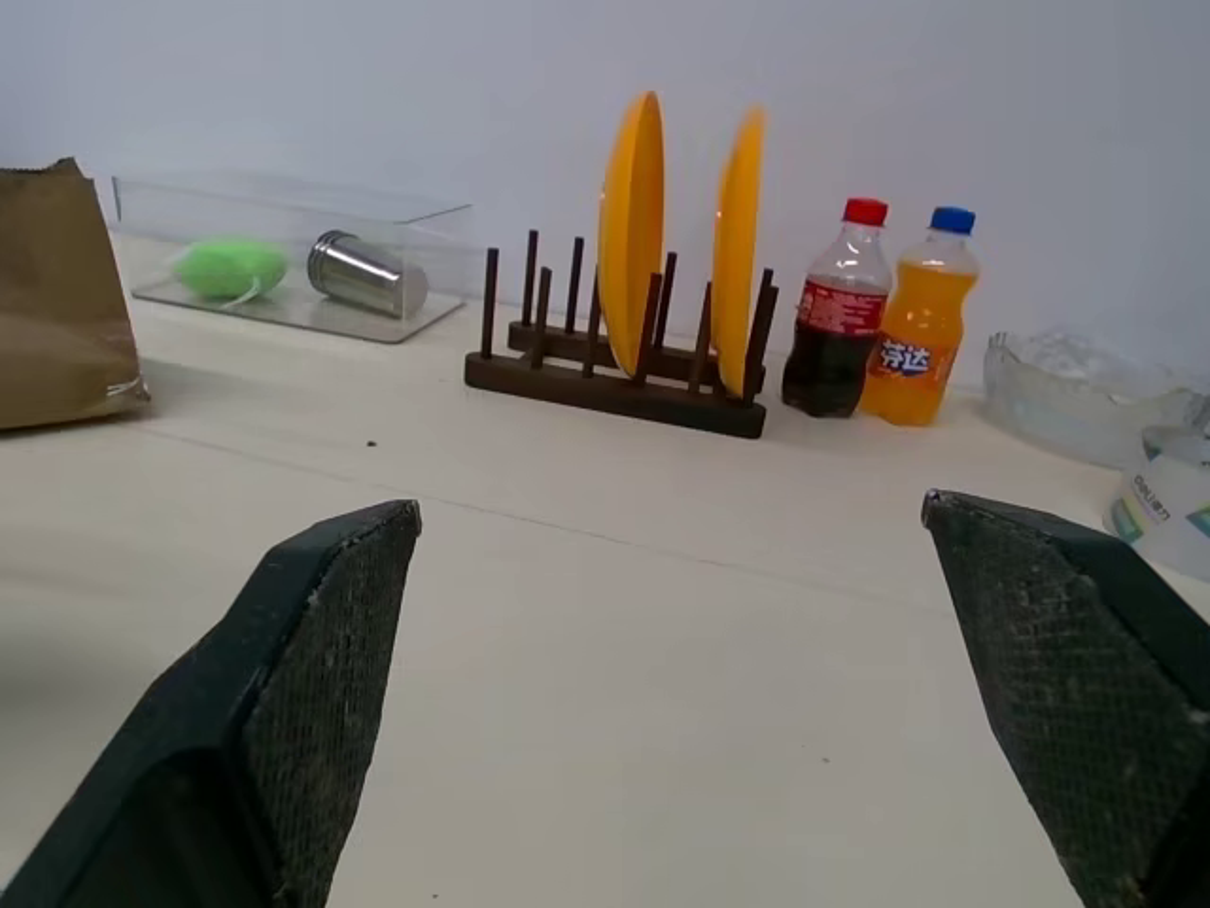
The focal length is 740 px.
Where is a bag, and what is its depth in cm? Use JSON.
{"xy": [69, 358], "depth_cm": 36.3}
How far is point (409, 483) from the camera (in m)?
0.375
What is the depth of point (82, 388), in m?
0.367
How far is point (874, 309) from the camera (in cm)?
51.3
